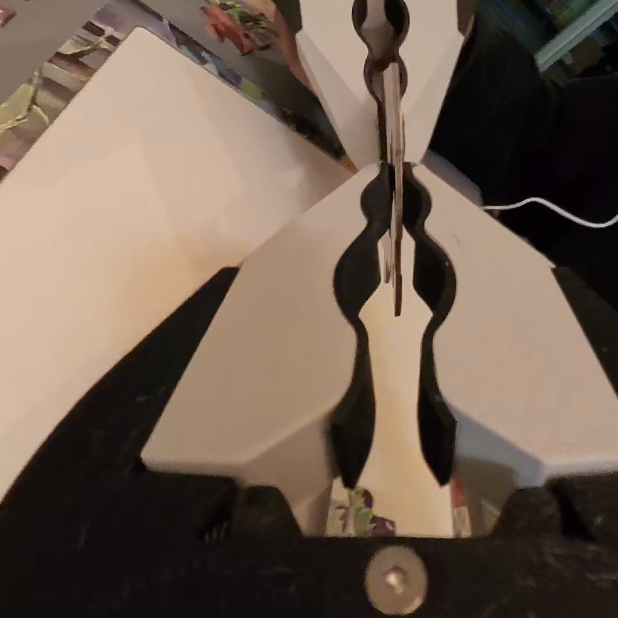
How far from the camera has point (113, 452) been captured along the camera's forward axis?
7.5 cm

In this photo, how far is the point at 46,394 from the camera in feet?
0.50

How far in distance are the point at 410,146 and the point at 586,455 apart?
0.414ft

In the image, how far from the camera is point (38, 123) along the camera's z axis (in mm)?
182

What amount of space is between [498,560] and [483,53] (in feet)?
1.08

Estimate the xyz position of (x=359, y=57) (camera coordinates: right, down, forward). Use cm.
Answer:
(1.8, -8.7, 16.9)

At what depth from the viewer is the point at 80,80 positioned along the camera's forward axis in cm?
20.0

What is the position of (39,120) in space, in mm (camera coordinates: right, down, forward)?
(-85, -64, 182)

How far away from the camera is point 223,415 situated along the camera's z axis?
3.01 inches

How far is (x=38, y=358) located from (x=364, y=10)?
0.15m

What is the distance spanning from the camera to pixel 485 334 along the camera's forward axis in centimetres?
8.0

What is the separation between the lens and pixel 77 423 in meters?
0.08

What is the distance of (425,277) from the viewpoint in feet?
0.35

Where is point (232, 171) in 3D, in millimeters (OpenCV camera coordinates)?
(-30, -61, 228)

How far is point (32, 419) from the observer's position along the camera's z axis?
148mm
